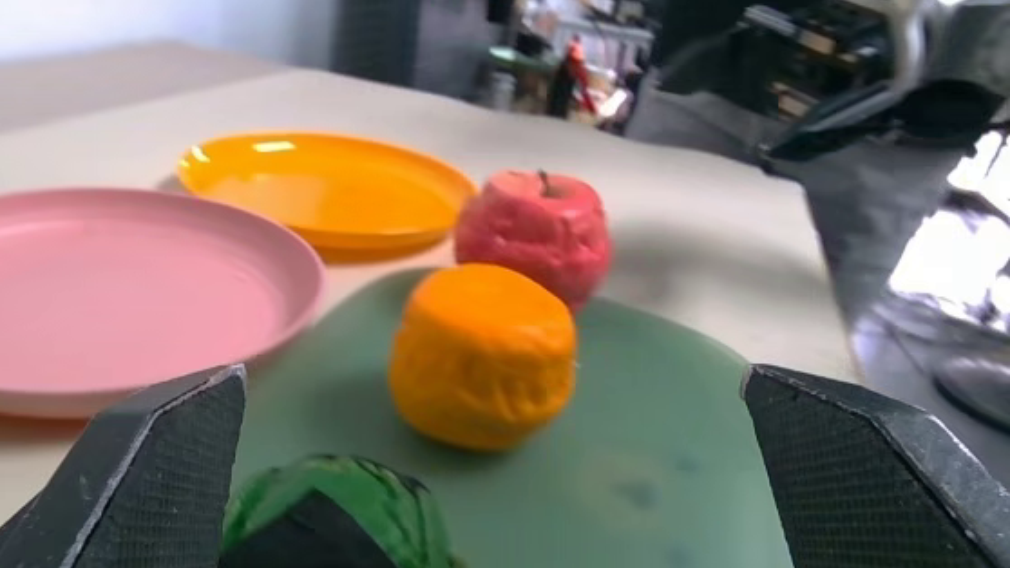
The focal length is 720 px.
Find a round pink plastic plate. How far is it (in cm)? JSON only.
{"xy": [19, 306], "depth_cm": 31.9}
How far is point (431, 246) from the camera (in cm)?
44.1
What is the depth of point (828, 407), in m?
0.081
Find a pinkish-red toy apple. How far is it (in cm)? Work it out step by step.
Pixel: (536, 225)
Opposite edges: (470, 201), (611, 259)
Span in the image = √((611 − 470)² + (259 − 201)²) = 152 px
True span ≈ 7.3 cm
Depth = focal length × true span / span in the image = 720 × 7.3 / 152 = 34.6 cm
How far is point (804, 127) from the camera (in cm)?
35.8
